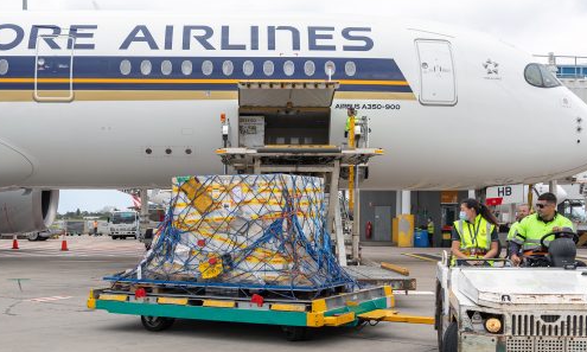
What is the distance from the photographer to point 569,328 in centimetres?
602

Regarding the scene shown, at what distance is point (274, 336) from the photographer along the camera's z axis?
8.81 meters

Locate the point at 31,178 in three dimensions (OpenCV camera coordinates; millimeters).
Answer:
(-5843, 53, 17840)

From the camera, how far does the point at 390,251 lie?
1075 inches

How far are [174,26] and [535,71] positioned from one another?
26.3 feet

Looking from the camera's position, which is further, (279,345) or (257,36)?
(257,36)

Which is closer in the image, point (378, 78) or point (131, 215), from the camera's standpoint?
point (378, 78)

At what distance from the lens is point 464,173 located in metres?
17.6

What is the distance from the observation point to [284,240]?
29.5 feet

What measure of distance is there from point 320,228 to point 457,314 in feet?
12.3

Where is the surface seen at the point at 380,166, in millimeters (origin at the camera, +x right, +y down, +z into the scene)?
(1921, -211, 17514)

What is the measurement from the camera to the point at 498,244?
9.12 m

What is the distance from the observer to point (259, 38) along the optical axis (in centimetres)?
1710

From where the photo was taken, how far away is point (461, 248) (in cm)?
937

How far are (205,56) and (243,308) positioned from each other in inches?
367

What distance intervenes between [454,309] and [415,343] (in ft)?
6.58

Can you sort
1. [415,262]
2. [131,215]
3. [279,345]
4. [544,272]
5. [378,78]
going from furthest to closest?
1. [131,215]
2. [415,262]
3. [378,78]
4. [279,345]
5. [544,272]

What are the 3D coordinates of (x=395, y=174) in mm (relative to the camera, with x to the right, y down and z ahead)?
(2306, -27, 17830)

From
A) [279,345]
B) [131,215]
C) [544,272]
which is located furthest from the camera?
[131,215]

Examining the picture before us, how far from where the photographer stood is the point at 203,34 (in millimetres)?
17124

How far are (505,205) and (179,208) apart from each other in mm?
28230

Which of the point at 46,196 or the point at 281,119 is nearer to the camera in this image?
the point at 281,119

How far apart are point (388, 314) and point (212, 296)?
1994mm
